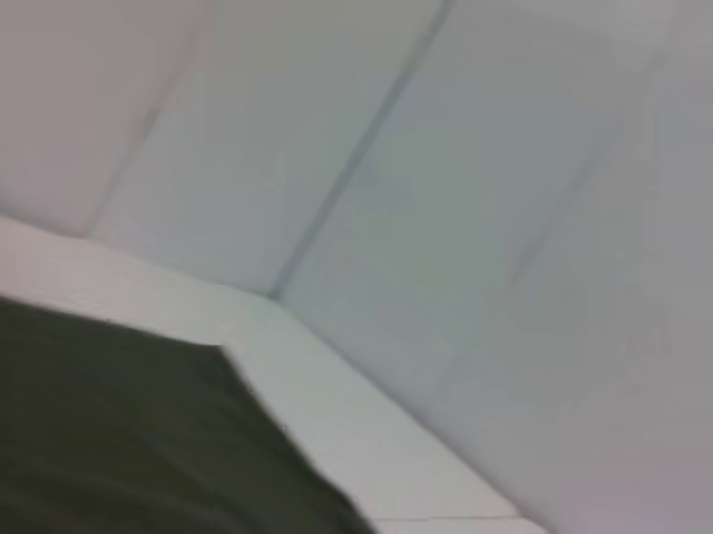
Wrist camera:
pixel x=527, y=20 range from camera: 1.015 meters.
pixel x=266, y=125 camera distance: 1.017 meters.
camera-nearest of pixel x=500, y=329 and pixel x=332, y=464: Pixel x=332, y=464.
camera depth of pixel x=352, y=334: 1.101 meters.
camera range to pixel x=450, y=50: 1.096 meters.
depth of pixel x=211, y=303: 0.965 meters.
